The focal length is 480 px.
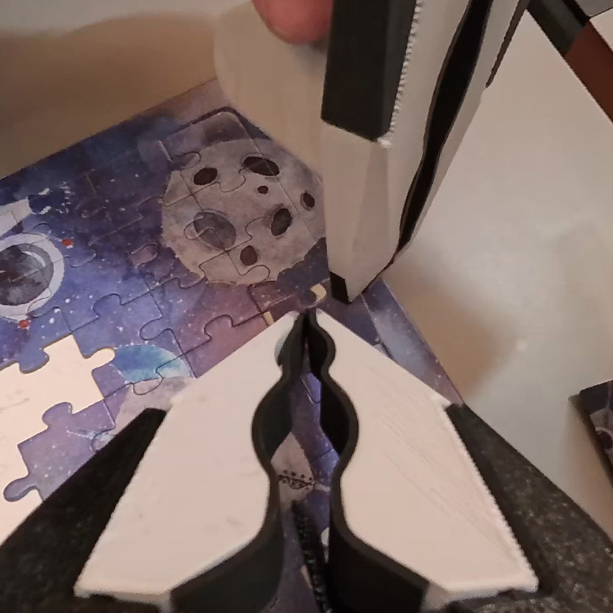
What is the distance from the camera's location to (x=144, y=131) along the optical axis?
0.201 meters

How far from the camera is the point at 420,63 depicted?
9.8cm

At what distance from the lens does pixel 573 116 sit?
0.670 ft

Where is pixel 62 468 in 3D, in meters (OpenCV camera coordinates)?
(-0.081, 0.055, 0.156)

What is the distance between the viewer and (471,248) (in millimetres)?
185

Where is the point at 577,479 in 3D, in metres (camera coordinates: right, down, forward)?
(0.092, 0.059, 0.156)

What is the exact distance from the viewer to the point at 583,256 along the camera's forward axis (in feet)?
0.602

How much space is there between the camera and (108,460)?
0.265ft

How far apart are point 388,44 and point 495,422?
0.124m

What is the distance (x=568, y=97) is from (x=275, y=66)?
5.73 inches

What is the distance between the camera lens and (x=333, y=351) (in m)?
0.112

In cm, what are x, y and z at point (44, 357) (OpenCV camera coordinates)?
(-9.2, 1.9, 17.0)

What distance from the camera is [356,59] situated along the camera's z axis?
92mm

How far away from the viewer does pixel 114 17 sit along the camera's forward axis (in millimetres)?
220
